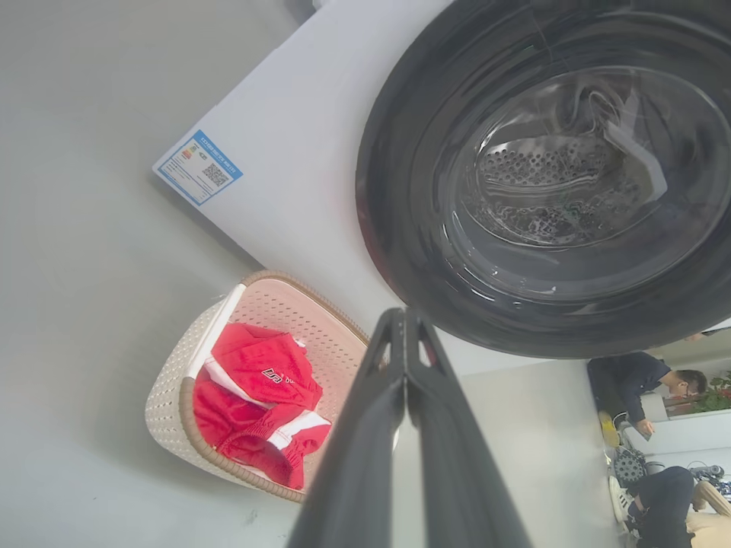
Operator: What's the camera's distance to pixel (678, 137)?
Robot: About 324 mm.
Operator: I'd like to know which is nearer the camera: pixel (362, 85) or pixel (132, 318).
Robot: It looks like pixel (362, 85) is nearer.
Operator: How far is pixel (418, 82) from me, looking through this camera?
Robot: Around 323 mm.
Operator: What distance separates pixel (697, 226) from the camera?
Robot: The depth is 358 mm.
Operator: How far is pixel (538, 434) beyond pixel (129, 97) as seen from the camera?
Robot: Looks like 815 mm.
